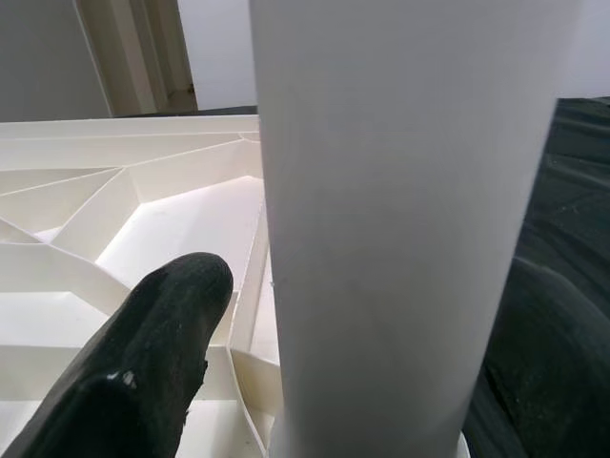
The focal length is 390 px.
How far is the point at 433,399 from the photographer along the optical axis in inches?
2.47

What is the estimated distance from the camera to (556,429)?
62 millimetres

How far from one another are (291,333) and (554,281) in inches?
1.86

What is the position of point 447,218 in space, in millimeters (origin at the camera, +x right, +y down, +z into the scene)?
(19, -1, 51)

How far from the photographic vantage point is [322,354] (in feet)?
0.20

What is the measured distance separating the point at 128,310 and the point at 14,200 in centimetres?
25.3

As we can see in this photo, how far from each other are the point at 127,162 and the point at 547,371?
0.29m

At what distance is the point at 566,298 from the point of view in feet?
0.21

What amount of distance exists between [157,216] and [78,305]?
0.08 m

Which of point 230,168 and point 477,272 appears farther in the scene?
point 230,168

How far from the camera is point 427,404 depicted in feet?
0.21

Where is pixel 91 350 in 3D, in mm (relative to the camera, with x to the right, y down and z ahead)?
(-34, 20, 62)

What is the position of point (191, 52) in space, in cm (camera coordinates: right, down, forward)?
(-12.9, -19.8, 44.0)

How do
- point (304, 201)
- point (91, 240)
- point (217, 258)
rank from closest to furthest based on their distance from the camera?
point (304, 201)
point (217, 258)
point (91, 240)

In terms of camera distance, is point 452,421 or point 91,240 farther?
point 91,240

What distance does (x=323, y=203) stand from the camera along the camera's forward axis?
0.05 m

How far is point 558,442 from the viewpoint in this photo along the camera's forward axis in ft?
0.20

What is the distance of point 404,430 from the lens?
0.07 metres

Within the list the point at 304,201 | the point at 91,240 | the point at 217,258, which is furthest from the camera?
the point at 91,240

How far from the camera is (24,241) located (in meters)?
0.21

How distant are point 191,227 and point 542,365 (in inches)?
8.44
